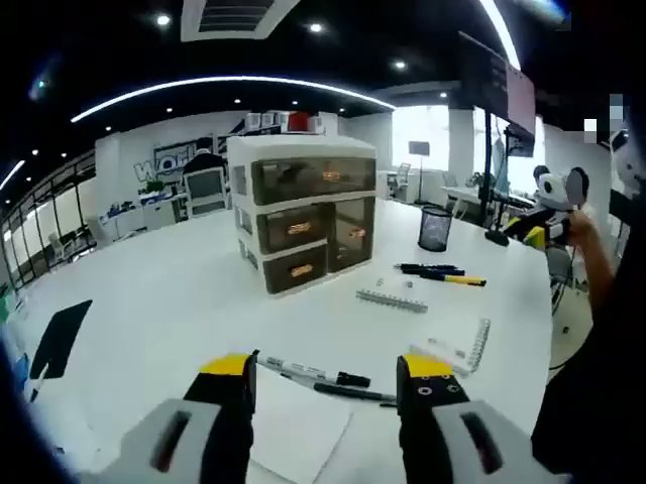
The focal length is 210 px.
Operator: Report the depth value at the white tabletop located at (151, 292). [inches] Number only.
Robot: 12.7
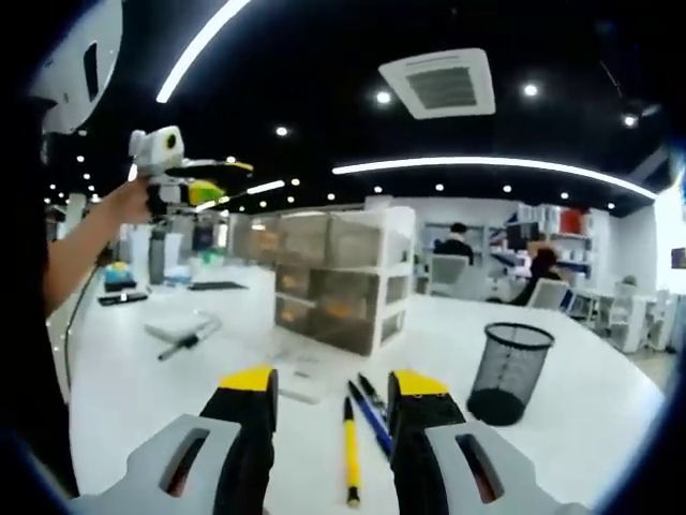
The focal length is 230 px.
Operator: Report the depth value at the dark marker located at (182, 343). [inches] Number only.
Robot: 11.4
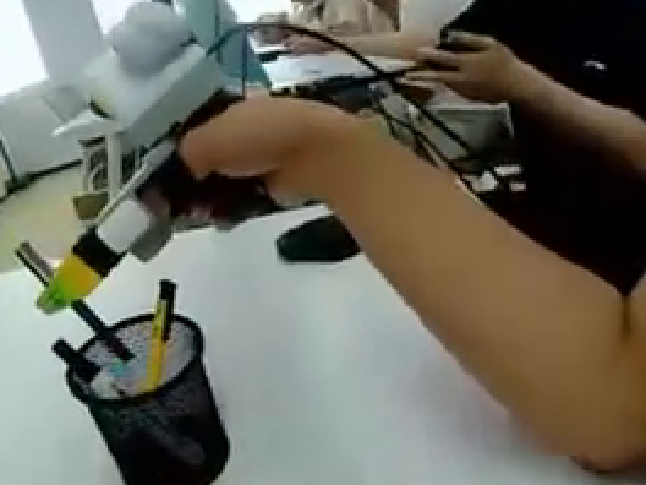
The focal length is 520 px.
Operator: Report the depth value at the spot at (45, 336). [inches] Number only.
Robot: 19.8
